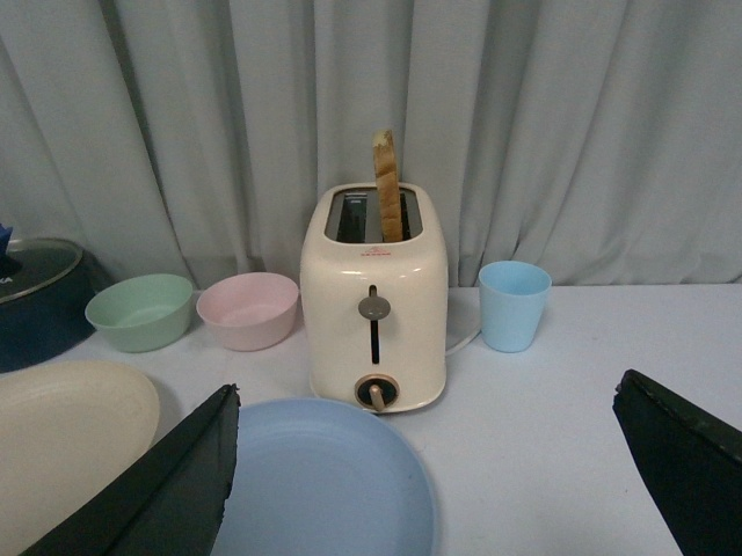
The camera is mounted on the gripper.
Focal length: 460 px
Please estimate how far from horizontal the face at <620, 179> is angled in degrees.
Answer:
roughly 89°
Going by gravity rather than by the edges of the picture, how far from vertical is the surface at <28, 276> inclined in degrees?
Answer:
roughly 89°
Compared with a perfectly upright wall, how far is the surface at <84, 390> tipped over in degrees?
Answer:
roughly 62°
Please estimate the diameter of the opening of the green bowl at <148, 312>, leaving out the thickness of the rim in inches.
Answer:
roughly 4.2 inches
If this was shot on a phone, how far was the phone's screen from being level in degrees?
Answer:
roughly 60°
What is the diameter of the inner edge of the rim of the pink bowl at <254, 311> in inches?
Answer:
roughly 4.2 inches
